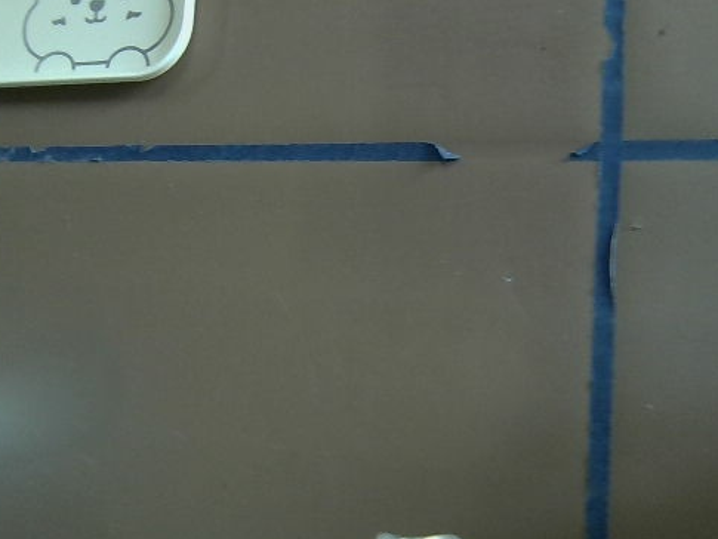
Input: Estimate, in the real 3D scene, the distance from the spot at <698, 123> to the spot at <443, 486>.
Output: 21.1 centimeters.
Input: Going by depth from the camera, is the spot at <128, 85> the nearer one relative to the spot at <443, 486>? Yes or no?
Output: No.
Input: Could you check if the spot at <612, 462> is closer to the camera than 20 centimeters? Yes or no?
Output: No.
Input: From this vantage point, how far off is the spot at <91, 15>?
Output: 42.8 centimeters.
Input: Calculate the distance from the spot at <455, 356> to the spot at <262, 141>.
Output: 16.0 centimeters.
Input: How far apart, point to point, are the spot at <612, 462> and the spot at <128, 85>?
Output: 34.2 centimeters.
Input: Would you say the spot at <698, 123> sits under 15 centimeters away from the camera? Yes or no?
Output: No.
